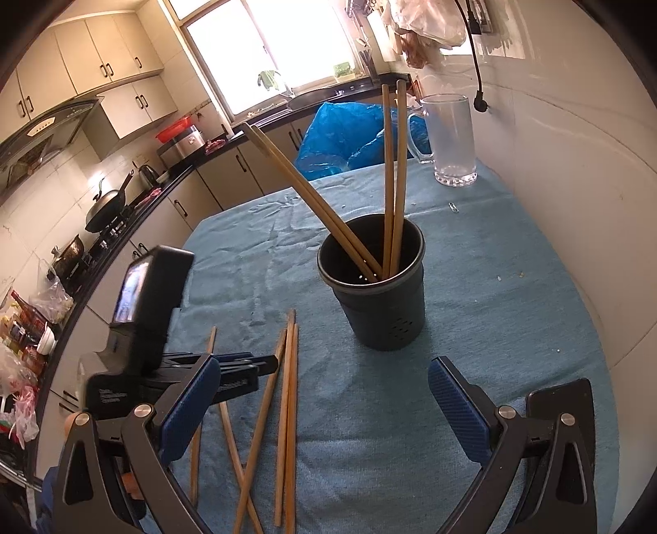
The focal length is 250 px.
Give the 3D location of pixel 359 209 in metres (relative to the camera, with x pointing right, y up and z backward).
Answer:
(0.059, 0.123, -0.396)

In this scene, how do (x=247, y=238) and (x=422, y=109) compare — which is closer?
(x=422, y=109)

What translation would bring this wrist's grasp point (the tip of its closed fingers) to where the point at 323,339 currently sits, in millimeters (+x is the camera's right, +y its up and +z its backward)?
(-1, -22, -132)

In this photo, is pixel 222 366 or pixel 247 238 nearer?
pixel 222 366

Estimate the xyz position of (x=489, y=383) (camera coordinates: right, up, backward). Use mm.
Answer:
(142, -84, -169)

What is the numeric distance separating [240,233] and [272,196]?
12.8cm

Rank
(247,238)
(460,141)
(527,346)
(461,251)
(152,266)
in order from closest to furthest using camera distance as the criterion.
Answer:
(152,266) < (527,346) < (461,251) < (460,141) < (247,238)

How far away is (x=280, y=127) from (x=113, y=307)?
1265 mm

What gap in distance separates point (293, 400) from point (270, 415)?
0.029 metres

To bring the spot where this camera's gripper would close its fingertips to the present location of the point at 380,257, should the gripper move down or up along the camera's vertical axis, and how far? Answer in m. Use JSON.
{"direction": "up", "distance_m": 0.061}

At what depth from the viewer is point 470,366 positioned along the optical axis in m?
0.186

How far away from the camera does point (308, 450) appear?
0.187 metres

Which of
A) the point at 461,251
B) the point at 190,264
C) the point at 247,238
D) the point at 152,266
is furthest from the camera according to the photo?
the point at 247,238

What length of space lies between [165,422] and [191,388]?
2.2 centimetres

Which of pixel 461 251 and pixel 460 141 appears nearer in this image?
pixel 461 251

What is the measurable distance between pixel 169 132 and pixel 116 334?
2066 millimetres

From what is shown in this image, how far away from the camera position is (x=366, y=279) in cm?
21.6

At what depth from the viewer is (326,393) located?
221 mm

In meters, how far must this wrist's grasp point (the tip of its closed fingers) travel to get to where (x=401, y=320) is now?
0.087

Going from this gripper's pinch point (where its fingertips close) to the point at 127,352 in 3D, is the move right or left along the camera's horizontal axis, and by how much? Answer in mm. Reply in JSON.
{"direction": "left", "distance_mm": 111}

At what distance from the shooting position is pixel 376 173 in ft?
1.520

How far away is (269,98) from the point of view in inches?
62.15

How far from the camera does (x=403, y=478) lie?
14.5cm

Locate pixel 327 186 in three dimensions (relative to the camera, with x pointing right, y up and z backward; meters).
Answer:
(0.009, 0.202, -0.491)

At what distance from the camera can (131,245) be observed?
3.067ft

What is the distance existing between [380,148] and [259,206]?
0.313 m

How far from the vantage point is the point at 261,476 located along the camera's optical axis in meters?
0.178
